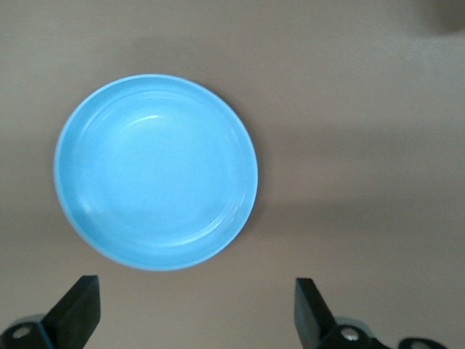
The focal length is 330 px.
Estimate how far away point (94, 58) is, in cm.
32.5
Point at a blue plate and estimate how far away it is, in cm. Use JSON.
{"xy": [156, 171], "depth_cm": 34.2}
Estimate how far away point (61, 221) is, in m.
0.362
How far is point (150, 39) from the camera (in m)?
0.321
